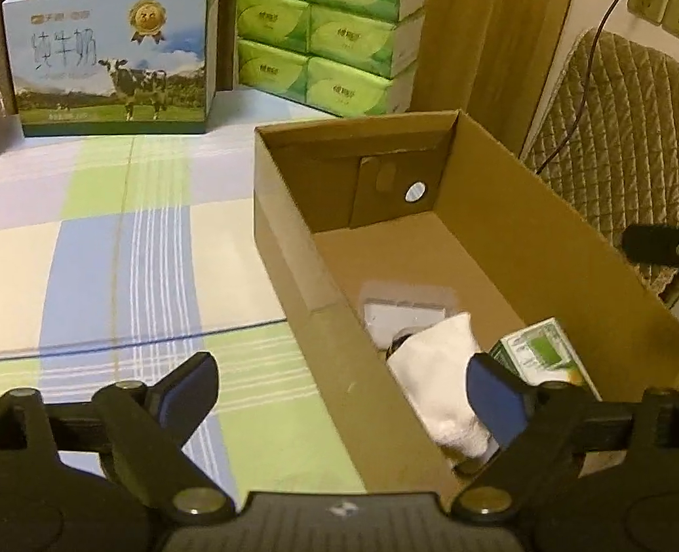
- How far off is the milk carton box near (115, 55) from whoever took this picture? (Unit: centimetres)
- I'd estimate 50.8 cm.
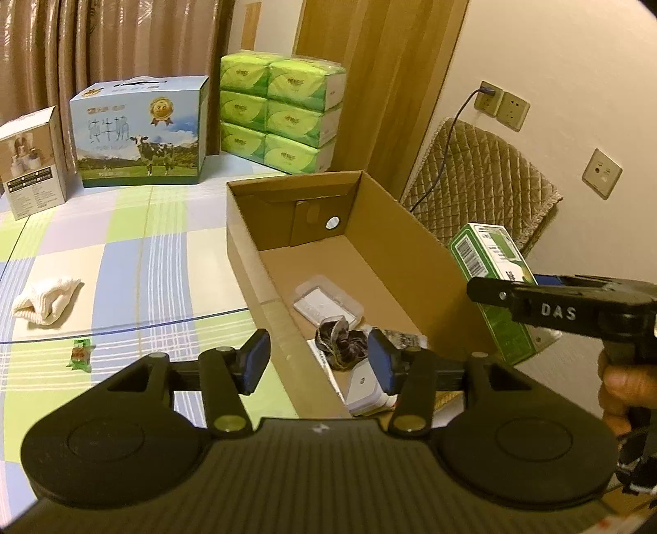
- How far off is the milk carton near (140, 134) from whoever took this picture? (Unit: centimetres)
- I'd estimate 46.3 cm.
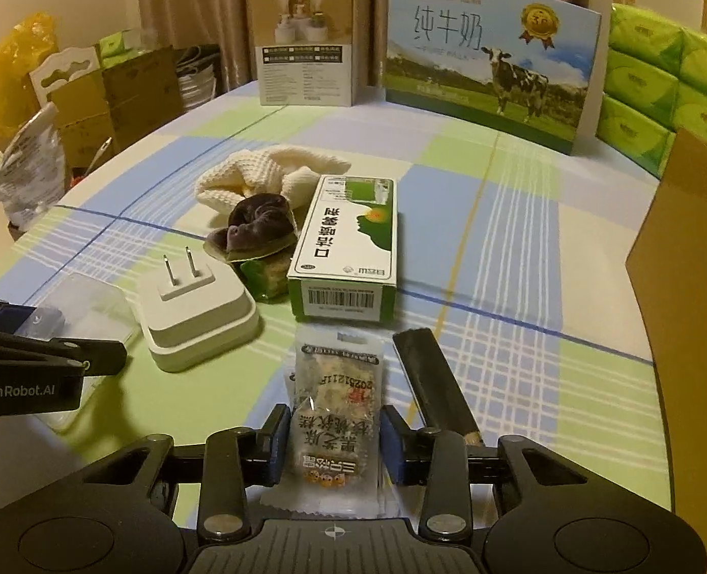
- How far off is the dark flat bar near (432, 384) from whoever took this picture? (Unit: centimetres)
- I'd estimate 17.2 cm.
